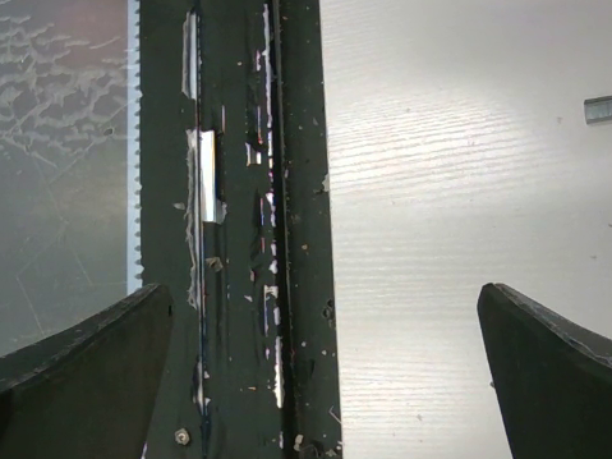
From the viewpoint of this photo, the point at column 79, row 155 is 18 in away.
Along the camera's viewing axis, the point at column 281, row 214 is 16 in out.
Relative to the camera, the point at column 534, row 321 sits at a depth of 4 in.
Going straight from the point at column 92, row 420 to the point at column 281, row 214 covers 12 in.
